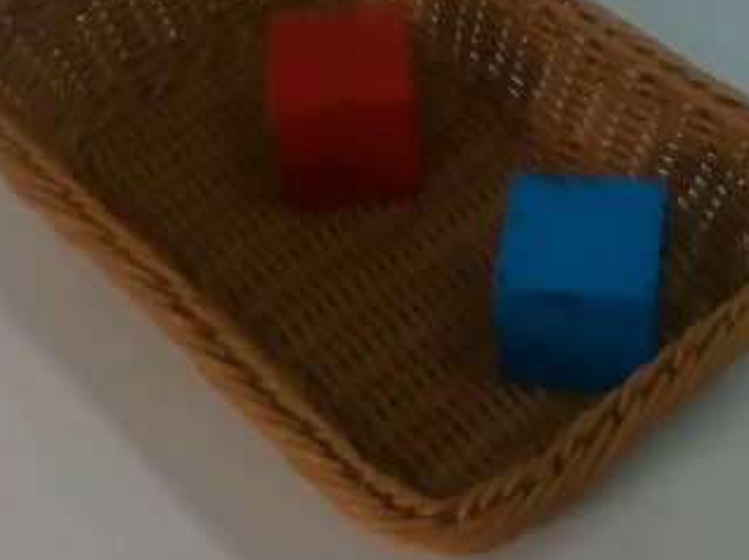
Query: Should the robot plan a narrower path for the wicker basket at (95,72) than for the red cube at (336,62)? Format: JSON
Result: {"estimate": "no"}
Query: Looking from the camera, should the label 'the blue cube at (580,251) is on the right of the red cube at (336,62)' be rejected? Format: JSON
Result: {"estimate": "no"}
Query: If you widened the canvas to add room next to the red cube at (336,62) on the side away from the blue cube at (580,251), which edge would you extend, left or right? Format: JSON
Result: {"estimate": "left"}
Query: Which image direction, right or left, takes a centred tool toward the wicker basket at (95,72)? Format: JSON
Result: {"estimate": "left"}
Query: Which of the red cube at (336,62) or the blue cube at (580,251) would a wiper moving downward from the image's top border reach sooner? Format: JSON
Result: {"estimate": "the red cube"}
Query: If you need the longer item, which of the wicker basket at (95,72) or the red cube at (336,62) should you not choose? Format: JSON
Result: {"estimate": "the red cube"}
